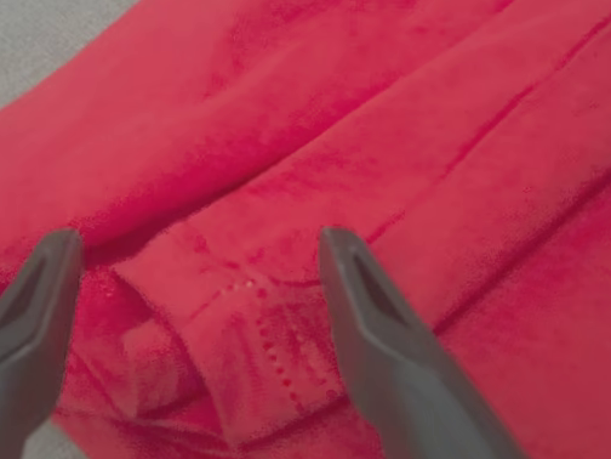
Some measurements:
Which one is more distant from the lens: the spot at pixel (190, 54) or the spot at pixel (21, 316)?
the spot at pixel (190, 54)
Pick the nearer of the spot at pixel (566, 407) and the spot at pixel (475, 419).
the spot at pixel (475, 419)
the depth at the spot at pixel (574, 166)?
0.114 m
Give the depth of the spot at pixel (580, 435) relative to the camera.
0.104 m
Does the spot at pixel (410, 149) fall at a range of less than 0.08 m from the camera? (yes/no)
no
